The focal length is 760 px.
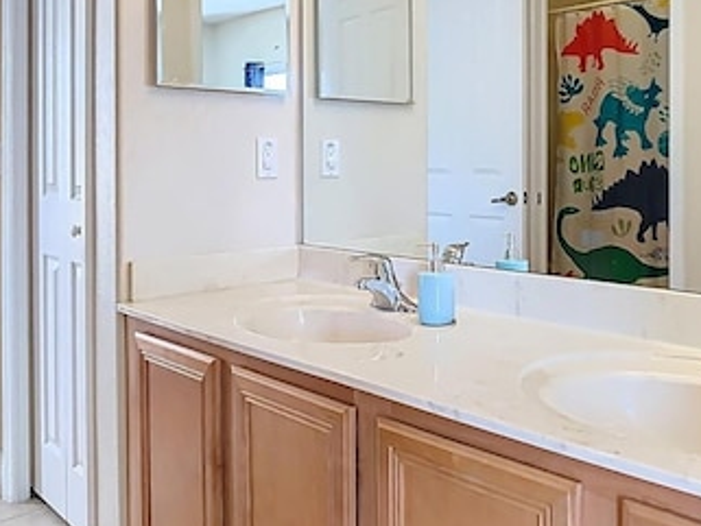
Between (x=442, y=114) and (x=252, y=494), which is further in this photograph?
(x=442, y=114)

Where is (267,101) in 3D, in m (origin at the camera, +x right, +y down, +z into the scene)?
(-0.23, -0.45, 2.07)

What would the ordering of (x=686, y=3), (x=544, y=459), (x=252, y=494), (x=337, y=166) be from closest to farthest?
(x=544, y=459) → (x=686, y=3) → (x=252, y=494) → (x=337, y=166)

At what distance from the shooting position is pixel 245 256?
2.06 m

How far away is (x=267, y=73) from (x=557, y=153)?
35.2 inches

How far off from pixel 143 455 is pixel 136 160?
684 mm

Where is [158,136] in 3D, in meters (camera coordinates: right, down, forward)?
(-0.47, -0.32, 1.88)

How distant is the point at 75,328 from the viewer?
2279 mm

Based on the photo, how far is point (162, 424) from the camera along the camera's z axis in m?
1.78

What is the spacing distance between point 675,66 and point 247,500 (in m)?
1.15

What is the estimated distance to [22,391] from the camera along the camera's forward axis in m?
2.63

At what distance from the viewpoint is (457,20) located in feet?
5.70

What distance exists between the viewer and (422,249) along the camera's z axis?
1880 mm

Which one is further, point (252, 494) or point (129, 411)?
point (129, 411)

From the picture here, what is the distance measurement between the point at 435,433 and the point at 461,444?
0.17 feet

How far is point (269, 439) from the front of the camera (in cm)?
146

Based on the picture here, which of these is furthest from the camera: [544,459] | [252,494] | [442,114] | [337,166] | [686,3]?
[337,166]

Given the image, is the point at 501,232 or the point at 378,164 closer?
the point at 501,232

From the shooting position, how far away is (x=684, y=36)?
1.29 metres

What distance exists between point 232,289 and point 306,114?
53cm

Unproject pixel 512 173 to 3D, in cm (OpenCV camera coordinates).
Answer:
(36, -20, 164)

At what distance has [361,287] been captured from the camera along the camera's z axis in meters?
1.80

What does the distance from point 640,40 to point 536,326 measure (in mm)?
592
